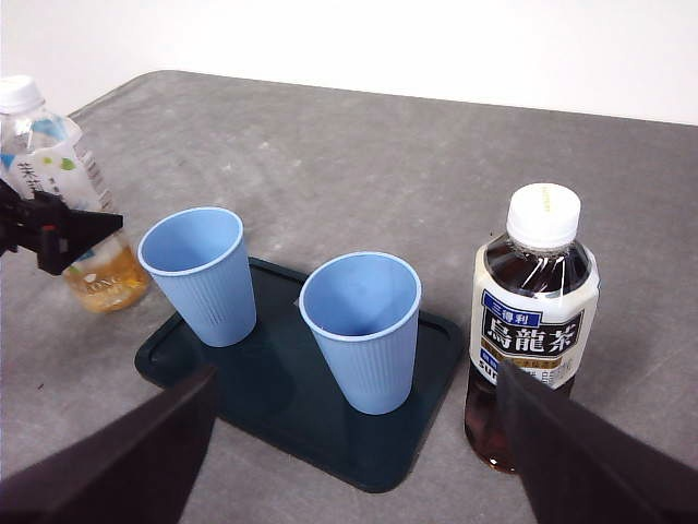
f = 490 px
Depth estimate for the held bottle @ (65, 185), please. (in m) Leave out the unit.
0.383
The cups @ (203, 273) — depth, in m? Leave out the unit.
0.371
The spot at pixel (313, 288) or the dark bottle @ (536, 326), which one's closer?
dark bottle @ (536, 326)
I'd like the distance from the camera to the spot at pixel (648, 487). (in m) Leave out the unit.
0.070
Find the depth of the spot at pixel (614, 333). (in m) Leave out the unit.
0.415
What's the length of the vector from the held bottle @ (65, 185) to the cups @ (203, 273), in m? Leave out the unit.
0.129
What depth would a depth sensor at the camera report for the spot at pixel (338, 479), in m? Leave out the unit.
0.350
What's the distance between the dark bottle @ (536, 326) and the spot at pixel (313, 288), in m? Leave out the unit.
0.159
